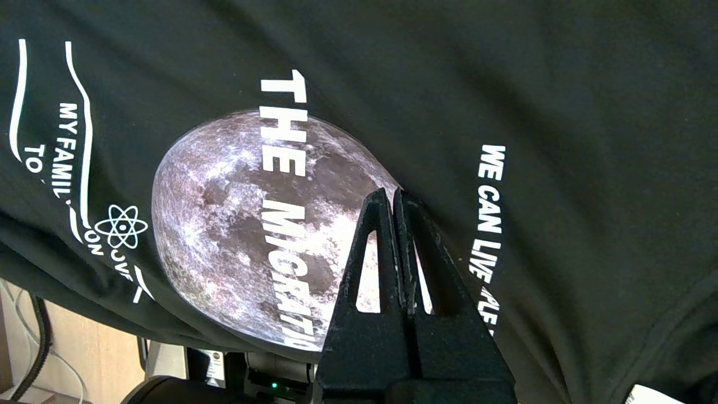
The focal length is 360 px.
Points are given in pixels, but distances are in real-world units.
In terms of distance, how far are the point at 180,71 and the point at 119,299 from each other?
0.113m

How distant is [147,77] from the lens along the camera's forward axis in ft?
0.448

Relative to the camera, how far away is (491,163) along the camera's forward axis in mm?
115

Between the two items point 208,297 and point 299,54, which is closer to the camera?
point 299,54

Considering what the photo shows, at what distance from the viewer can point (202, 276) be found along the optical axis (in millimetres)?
160

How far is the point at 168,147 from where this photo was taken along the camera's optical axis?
0.144 metres

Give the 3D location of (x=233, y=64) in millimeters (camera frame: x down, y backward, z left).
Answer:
(-48, -126, 43)

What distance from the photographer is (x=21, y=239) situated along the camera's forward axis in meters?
0.172

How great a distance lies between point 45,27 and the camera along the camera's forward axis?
13.8 centimetres

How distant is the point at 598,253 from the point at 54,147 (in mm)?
210

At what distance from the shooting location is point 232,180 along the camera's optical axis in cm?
14.0

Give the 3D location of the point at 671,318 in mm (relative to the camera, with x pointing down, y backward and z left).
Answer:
(39, -120, -105)

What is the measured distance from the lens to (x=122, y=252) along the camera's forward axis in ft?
0.525

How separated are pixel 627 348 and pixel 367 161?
0.366ft

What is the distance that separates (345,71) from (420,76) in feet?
0.077

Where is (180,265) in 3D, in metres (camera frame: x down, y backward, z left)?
(0.027, -0.161, 0.079)

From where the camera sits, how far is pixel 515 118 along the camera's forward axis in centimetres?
10.8

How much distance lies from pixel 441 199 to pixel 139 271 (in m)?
0.137

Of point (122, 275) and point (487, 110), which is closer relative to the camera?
point (487, 110)

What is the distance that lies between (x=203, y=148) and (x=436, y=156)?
0.088 m
